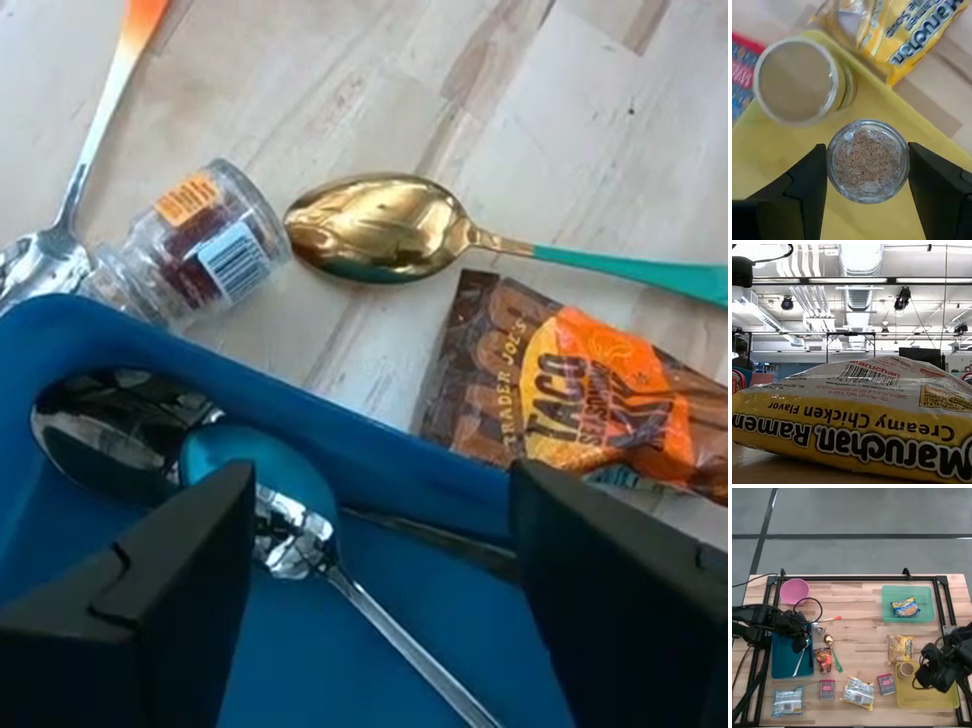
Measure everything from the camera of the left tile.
Q1. move needed by the fingertips to reach the tipped spice jar at (191, 231), gripper frame
A1. 5.2 cm to the left, 2.8 cm up, 10.2 cm forward.

Q2. The steel spoon at (132, 437): left or right of the hand?
A2. Left.

Q3. How far left or right should I steer the arm to line up with the taco packet at (597, 395)?
A3. 8.5 cm to the right.

Q4. How far away from the fingertips is the gold spoon at (382, 229)?
A4. 14.1 cm.

Q5. Compute the distance along the gripper's forward axis from the finger tips to the steel spoon at (132, 437).
A5. 7.1 cm.

Q6. depth from camera for the taco packet at (597, 395)
A6. 23.2 cm.

